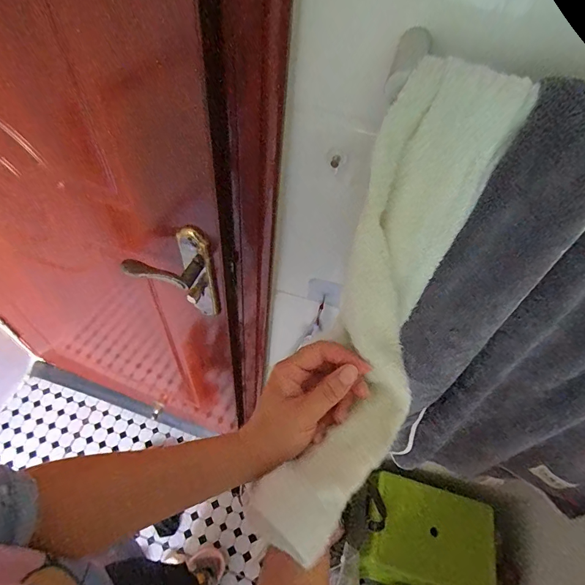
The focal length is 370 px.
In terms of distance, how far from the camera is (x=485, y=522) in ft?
3.182

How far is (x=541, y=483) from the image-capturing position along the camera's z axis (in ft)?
2.162

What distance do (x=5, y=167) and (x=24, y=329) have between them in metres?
0.996

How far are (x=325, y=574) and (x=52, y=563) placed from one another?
200 mm

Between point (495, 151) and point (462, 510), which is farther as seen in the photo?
point (462, 510)

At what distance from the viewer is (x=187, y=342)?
151.1 centimetres

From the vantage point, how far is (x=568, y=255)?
297 mm

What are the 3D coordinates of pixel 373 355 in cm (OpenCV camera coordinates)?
(6.3, 4.9, 28.5)

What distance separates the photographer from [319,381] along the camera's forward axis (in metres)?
0.291

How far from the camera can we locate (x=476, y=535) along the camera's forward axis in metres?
0.969

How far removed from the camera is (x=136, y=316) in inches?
63.89

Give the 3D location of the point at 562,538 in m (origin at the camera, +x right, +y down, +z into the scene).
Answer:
(0.660, 0.603, 0.907)

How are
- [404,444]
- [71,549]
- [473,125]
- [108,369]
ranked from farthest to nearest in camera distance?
[108,369], [404,444], [71,549], [473,125]

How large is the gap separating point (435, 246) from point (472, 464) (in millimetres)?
524

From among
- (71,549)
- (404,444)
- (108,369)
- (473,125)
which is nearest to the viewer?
(473,125)

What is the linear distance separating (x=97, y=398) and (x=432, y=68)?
1.535 meters

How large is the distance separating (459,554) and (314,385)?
1.016 m

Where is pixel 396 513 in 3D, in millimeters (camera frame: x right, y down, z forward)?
(294, 625, 1038)

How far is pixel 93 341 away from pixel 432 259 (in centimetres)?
159.2

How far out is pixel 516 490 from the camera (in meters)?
1.018

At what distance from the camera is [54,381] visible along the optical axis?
138.5cm

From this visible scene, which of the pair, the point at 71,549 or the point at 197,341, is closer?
the point at 71,549

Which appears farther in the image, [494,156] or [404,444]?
[404,444]
